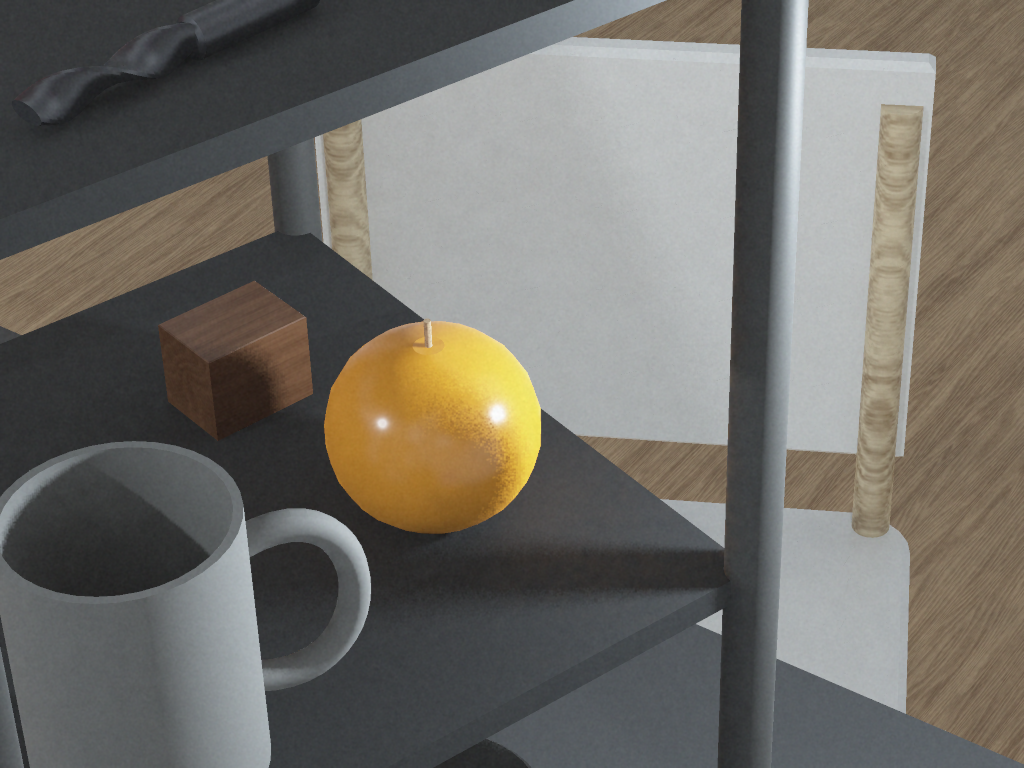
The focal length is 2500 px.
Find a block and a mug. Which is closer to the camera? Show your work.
Block: pixel (236, 359), depth: about 89.4 cm
Mug: pixel (163, 641), depth: about 70.3 cm
Compare the depths: 70.3 < 89.4
Closer to the camera: mug
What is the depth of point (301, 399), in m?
0.926
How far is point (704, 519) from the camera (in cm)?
187.6
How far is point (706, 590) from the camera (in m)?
0.834
